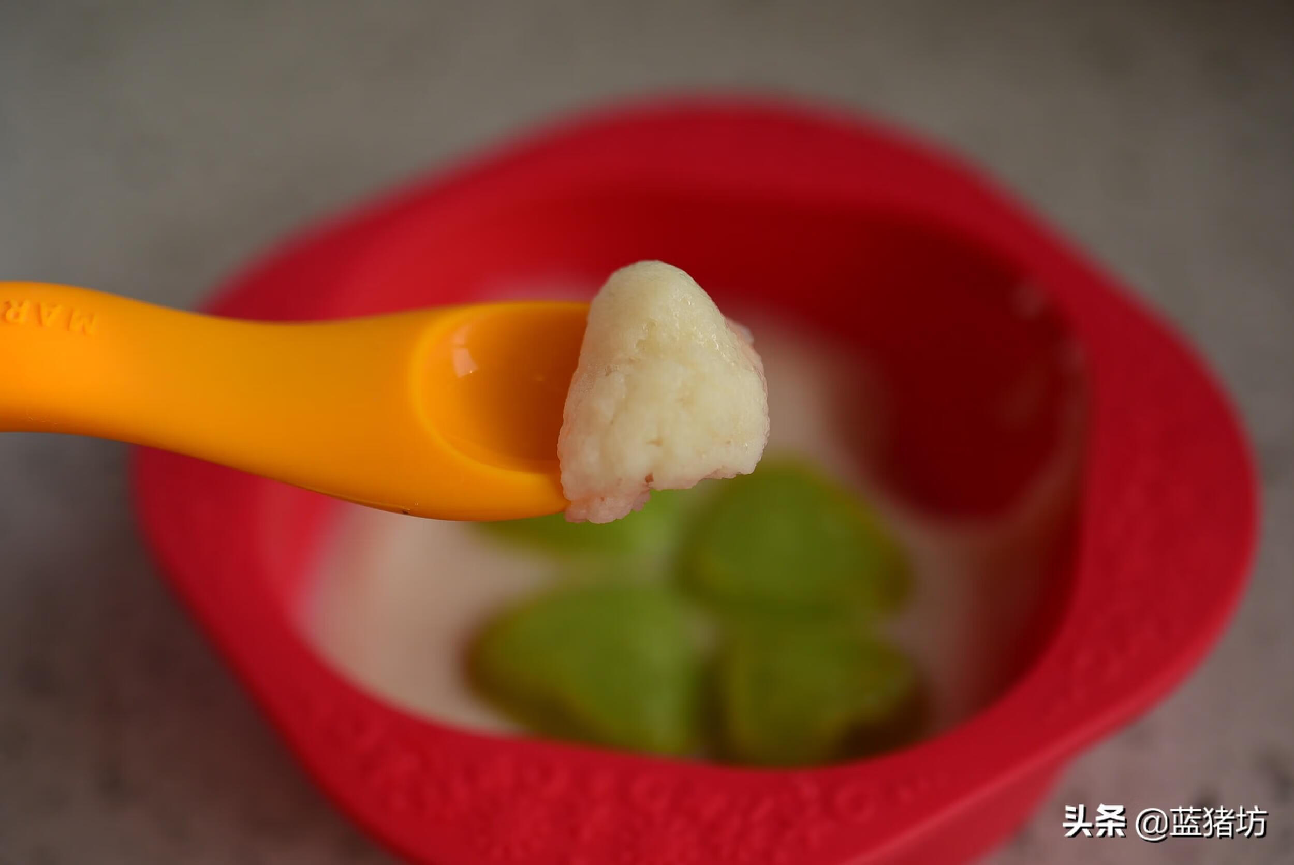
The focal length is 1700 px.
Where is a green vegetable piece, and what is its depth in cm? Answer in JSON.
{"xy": [596, 664], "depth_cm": 22.8}
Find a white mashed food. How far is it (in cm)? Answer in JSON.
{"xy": [659, 396], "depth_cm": 17.7}
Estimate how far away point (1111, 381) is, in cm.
22.9
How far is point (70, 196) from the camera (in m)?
0.293
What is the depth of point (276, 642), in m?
0.209
